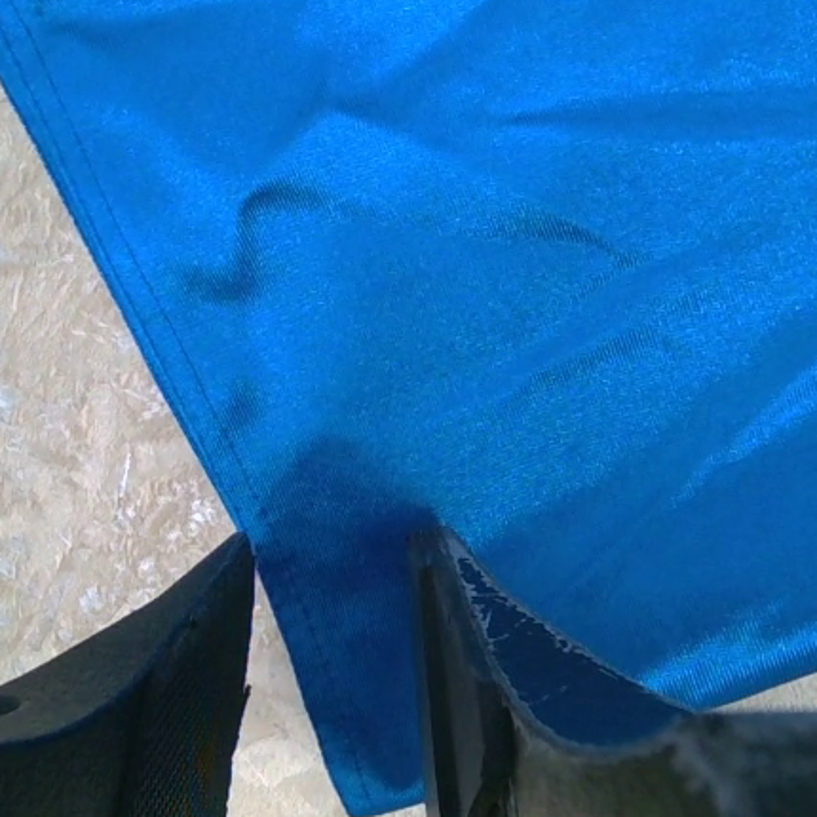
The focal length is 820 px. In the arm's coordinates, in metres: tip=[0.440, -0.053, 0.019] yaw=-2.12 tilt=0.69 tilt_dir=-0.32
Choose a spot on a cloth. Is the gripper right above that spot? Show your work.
Cloth: pixel (633, 249)
Where the gripper would land: (350, 537)
Gap right in the image: about 0.049 m
Gap up in the image: about 0.054 m
Image right, in the arm's axes = (cos(yaw), sin(yaw)) = (cos(-2.12), sin(-2.12)) = (-0.522, -0.853)
Image up, in the arm's axes = (-sin(yaw), cos(yaw)) = (0.853, -0.522)
Move = gap right * image right + gap up * image up = 0.049 * (-0.522, -0.853) + 0.054 * (0.853, -0.522) = (0.020, -0.070) m
Goal = tip + move = (0.440, -0.053) + (0.020, -0.070) = (0.460, -0.123) m
Length of the move = sqrt(0.020^2 + (-0.070)^2) = 0.073 m
Lined up (within 0.02 m)? 0.073 >= 0.02, so no
